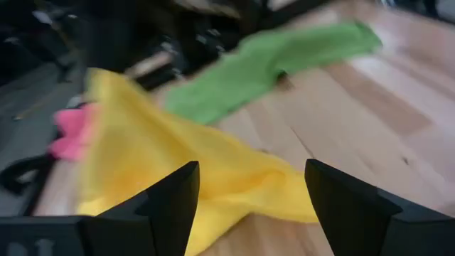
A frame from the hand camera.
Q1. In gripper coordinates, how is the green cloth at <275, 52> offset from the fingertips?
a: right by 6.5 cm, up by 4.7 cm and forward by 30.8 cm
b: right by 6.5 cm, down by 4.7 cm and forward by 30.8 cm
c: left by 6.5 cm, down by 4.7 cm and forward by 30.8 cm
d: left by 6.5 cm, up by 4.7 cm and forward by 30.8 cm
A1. a

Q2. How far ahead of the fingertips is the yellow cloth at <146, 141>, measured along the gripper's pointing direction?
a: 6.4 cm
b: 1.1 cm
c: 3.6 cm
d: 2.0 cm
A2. a

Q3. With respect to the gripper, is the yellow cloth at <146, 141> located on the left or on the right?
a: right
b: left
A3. b

